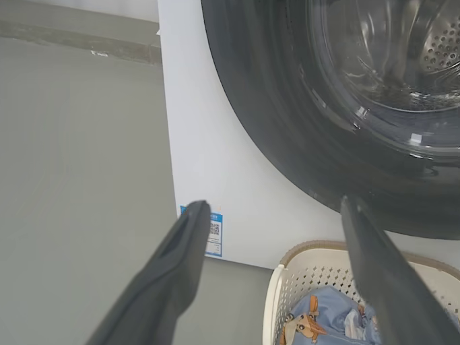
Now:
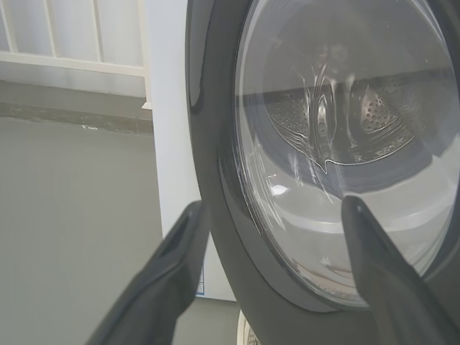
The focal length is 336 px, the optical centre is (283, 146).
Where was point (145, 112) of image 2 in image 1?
[158, 39]
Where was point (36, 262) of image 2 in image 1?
[37, 202]
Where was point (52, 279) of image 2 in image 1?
[54, 223]
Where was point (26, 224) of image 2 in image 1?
[28, 158]
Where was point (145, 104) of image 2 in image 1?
[159, 31]
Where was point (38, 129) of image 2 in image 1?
[46, 53]
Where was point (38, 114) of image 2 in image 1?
[45, 37]
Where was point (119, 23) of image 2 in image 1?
out of view
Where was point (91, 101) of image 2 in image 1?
[102, 24]
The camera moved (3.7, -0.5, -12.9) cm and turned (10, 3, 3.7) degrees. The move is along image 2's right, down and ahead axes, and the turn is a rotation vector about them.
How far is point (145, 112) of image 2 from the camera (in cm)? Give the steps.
Same point in image 1: (158, 39)
Lens distortion: small
With the camera's turn undone = (158, 39) rotated by (-10, -3, -3.7) degrees = (138, 108)
Shift in x = 138 − 145 = -7 px, too small to triangulate
Estimated depth ≈ 134.9 cm
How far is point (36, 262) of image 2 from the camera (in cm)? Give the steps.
Same point in image 1: (37, 202)
Lens distortion: too large to triangulate
Estimated depth ≈ 71.3 cm
